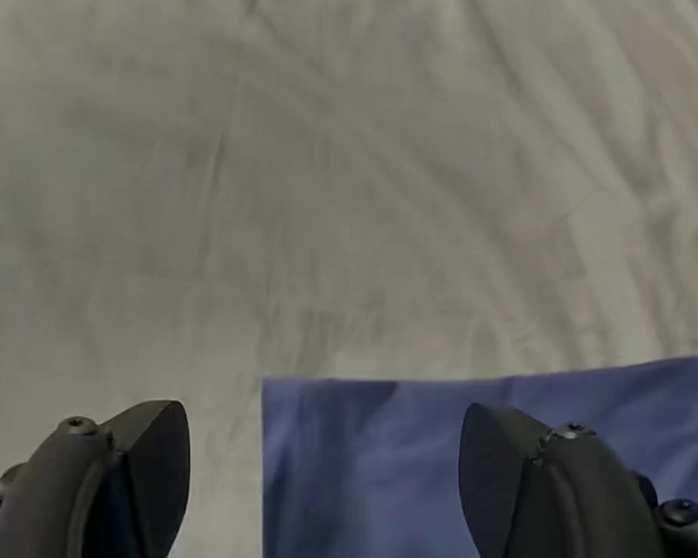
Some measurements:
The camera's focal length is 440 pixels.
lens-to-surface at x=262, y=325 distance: 18.1 cm
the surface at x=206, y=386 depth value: 16.6 cm
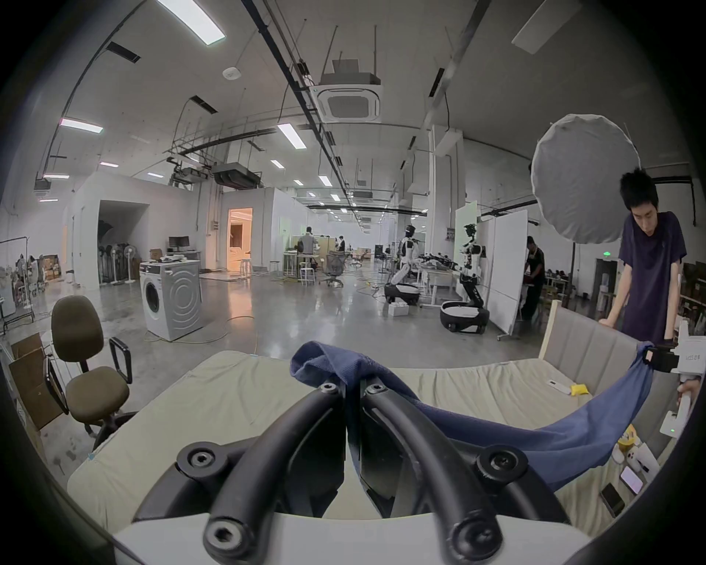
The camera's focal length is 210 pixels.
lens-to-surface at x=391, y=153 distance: 639.1 cm
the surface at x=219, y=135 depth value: 474.1 cm
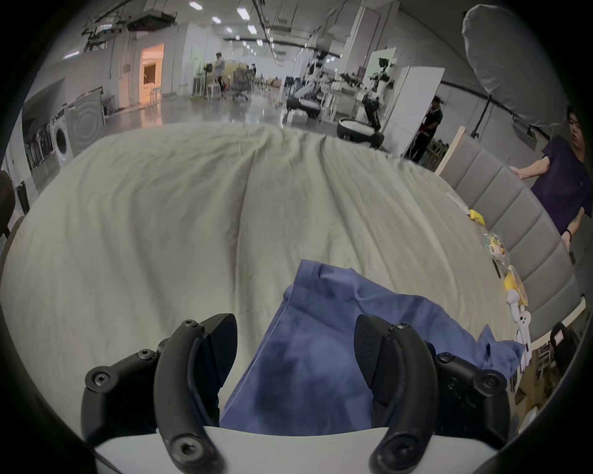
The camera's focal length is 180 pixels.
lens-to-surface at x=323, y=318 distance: 15.7 cm
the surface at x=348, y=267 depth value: 22.1 cm
